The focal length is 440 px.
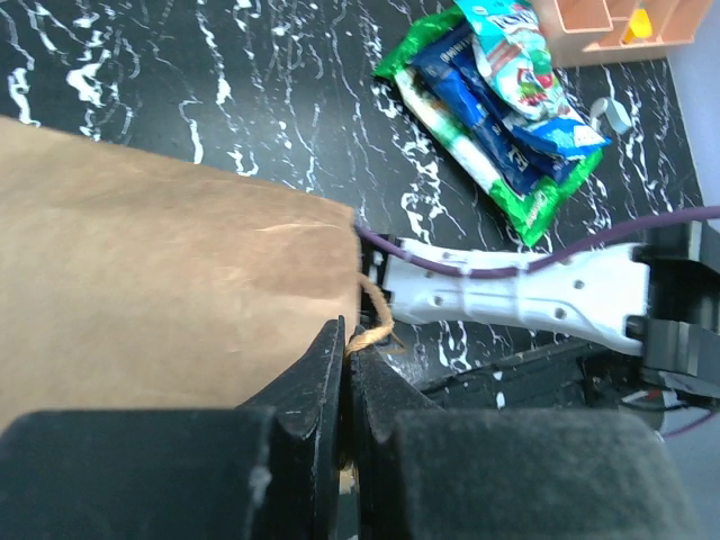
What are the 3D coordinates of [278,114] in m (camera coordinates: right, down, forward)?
(-0.078, -0.169, 0.469)

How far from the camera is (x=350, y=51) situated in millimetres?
508

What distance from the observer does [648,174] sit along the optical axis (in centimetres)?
66.1

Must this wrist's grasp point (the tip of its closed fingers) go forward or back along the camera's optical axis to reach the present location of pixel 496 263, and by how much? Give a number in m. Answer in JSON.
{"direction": "forward", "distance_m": 0.159}

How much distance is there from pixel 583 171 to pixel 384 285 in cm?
38.0

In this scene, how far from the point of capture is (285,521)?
0.049 meters

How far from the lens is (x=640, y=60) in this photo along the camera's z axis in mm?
680

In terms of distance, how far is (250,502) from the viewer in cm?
3.3

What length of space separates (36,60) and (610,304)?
0.508 m

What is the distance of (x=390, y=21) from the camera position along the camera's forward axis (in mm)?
532

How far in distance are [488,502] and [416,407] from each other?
0.049 meters

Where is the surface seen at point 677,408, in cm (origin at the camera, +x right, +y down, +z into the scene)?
(41.8, 17.4, 55.8)

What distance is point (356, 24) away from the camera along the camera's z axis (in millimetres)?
515

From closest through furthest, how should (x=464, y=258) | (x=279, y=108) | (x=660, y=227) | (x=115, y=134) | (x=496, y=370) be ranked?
(x=660, y=227) < (x=464, y=258) < (x=115, y=134) < (x=279, y=108) < (x=496, y=370)

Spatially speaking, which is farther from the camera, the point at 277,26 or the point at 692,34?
the point at 692,34

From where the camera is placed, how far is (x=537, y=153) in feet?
1.685

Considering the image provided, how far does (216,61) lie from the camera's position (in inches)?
17.82

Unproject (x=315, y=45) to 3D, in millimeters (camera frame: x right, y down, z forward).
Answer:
(-41, -256, 494)

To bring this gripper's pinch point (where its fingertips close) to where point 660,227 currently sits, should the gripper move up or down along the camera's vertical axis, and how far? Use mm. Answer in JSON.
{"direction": "up", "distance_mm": 46}

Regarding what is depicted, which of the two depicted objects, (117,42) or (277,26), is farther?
(277,26)

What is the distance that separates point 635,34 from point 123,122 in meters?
0.679

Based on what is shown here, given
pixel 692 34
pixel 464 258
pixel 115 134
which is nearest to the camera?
pixel 464 258

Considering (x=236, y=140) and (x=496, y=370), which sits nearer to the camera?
(x=236, y=140)

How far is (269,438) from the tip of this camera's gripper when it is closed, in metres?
0.112

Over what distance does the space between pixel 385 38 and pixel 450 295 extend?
363 millimetres

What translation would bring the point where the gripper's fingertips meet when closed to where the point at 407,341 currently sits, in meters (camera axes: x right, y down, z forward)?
(0.064, 0.057, 0.341)

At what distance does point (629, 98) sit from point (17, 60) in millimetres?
778
